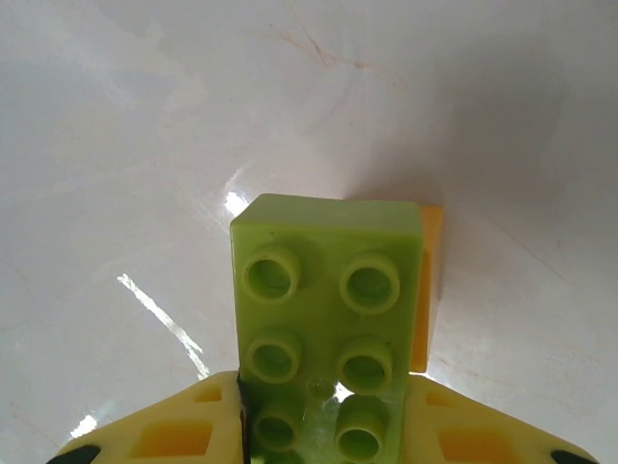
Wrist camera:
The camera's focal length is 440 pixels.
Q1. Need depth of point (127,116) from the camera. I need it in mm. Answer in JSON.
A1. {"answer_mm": 154}

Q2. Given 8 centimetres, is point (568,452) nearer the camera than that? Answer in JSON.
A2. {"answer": true}

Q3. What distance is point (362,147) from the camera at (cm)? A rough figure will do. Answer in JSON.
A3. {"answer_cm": 13}

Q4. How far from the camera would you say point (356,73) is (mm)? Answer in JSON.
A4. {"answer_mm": 122}

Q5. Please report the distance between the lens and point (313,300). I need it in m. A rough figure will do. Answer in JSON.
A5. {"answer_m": 0.07}

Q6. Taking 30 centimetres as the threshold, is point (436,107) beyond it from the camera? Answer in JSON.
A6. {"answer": false}

